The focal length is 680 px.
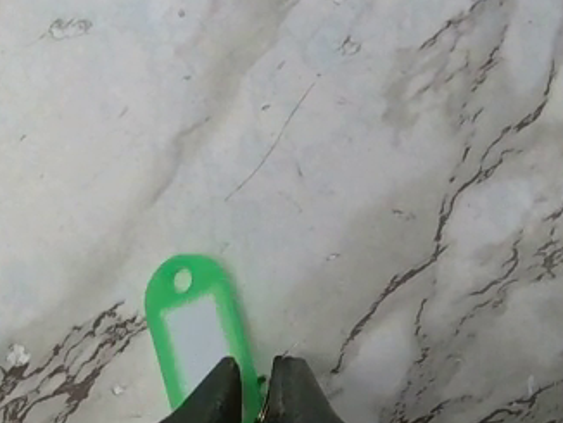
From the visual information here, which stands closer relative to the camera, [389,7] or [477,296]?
[477,296]

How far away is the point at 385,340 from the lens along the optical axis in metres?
0.148

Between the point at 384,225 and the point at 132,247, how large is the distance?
0.062 metres

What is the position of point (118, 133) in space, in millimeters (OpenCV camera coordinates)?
(-42, -20, 177)

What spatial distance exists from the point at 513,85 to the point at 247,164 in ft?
0.210

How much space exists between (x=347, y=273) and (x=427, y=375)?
2.9cm

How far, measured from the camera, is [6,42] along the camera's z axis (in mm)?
193

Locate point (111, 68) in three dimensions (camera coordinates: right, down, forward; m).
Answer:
(-0.044, -0.037, 0.183)

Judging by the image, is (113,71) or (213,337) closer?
(213,337)

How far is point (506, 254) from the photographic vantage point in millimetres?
147

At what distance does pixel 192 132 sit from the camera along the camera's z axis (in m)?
0.172

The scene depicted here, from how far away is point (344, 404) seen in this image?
0.481 feet

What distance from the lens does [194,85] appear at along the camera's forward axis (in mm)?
176

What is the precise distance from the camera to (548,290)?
0.143m

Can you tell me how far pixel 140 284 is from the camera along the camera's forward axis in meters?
0.165

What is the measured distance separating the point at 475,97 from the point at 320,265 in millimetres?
52

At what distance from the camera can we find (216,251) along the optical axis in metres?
0.163

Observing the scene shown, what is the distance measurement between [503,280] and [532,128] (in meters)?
0.035

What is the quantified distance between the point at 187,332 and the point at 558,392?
0.083 meters

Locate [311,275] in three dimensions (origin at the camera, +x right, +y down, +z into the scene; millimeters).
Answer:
(7, 15, 156)
